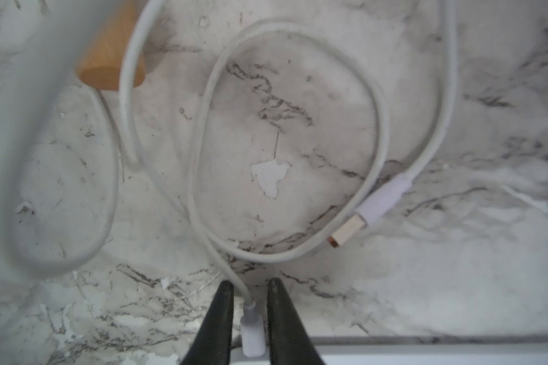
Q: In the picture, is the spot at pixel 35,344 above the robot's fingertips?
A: no
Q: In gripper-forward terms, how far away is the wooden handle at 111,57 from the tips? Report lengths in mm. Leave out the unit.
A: 14
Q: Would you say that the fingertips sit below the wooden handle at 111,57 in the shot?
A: yes
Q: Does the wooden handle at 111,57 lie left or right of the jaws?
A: left
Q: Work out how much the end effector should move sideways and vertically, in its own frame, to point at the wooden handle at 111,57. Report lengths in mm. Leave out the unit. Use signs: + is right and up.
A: -44, 88
